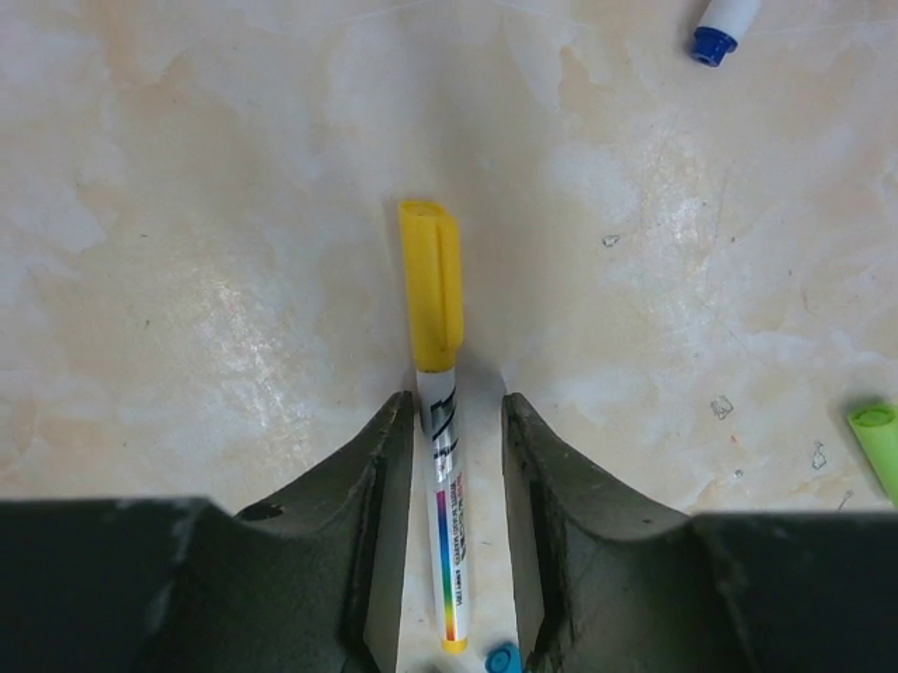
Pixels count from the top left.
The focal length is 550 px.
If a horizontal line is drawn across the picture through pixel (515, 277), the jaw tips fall below it.
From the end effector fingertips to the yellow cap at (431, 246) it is 0.05 m.
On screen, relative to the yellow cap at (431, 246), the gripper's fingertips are lower.
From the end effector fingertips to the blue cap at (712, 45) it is 0.10 m.
